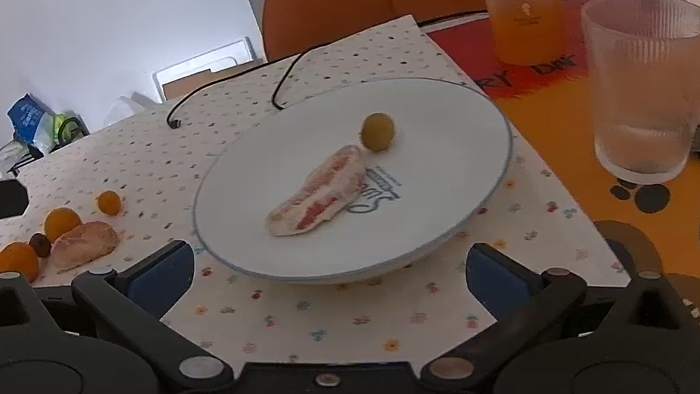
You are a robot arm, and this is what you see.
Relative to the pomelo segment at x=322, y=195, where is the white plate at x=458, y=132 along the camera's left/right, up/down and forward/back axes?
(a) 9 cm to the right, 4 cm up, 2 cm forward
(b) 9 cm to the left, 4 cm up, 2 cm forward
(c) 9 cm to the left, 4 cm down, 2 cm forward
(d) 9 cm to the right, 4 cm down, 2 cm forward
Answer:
(a) 9 cm to the right, 4 cm up, 2 cm forward
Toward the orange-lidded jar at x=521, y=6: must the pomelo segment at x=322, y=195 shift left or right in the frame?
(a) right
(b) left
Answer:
(a) right
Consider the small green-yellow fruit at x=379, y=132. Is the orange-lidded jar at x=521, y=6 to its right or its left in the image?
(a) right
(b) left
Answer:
(a) right
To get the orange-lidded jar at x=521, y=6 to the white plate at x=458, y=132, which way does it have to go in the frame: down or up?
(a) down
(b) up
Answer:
(a) down
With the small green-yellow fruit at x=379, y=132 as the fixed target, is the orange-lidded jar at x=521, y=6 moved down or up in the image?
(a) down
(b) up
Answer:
(a) down
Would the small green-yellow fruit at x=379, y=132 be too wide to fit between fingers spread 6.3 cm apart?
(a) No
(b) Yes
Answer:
(a) No
